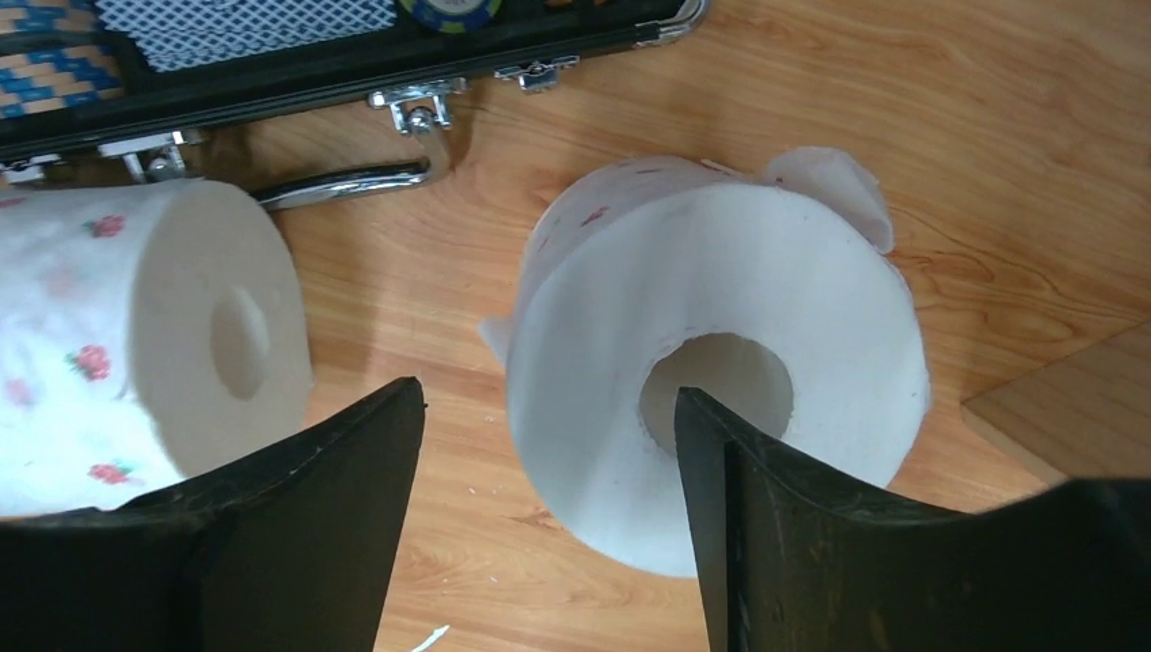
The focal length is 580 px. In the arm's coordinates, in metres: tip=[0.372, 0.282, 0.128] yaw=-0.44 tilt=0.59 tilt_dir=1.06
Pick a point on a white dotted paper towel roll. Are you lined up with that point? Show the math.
White dotted paper towel roll: at (705, 284)
Going straight down, the gripper lands at: (546, 393)
Offset right in the image: about 0.040 m
Offset up in the image: about 0.028 m
Image right, in the arm's axes = (cos(yaw), sin(yaw)) = (cos(-0.44), sin(-0.44)) = (0.905, -0.426)
Image up, in the arm's axes = (-sin(yaw), cos(yaw)) = (0.426, 0.905)
Move = offset right * image right + offset up * image up = 0.040 * (0.905, -0.426) + 0.028 * (0.426, 0.905) = (0.048, 0.008) m
Goal = tip + move = (0.372, 0.282) + (0.048, 0.008) = (0.420, 0.290) m
Distance to move = sqrt(0.048^2 + 0.008^2) = 0.049 m
Lined up (within 0.02 m)? 0.049 >= 0.02, so no
